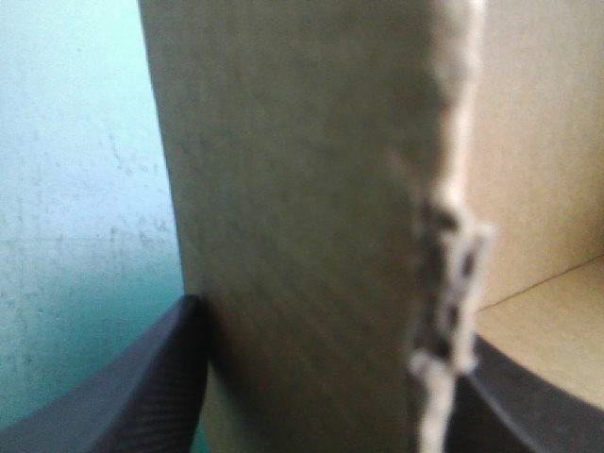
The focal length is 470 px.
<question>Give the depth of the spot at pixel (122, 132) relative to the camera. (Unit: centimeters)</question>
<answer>35.2 cm</answer>
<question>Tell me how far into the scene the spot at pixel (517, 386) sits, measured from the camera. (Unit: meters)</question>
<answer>0.075 m</answer>
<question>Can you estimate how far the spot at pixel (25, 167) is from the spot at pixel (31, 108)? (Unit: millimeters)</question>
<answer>45 mm</answer>
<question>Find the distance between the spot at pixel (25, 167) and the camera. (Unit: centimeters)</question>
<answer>30.9 cm</answer>
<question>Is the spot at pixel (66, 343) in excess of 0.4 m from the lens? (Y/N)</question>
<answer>N</answer>
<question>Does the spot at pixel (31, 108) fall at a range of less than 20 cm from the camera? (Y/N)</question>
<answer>N</answer>
